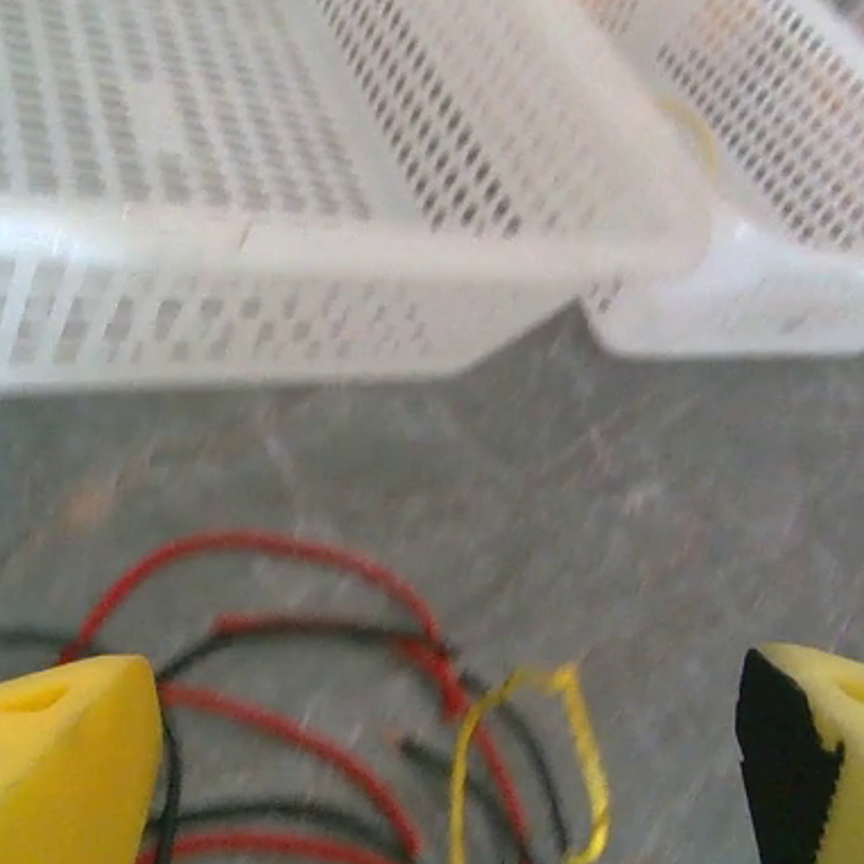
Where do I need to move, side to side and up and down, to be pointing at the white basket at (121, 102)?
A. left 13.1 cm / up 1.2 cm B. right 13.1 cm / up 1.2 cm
A. left 13.1 cm / up 1.2 cm
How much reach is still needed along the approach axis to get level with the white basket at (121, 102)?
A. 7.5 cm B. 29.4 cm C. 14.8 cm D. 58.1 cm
B. 29.4 cm
